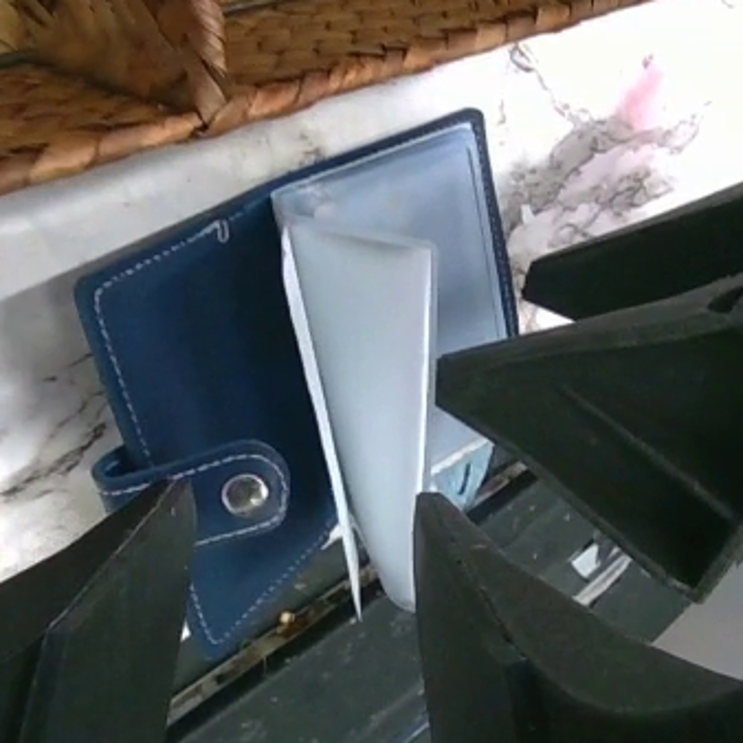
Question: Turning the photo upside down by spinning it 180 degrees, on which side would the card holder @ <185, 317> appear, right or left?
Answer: right

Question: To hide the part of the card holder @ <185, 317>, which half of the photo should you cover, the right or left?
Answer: left

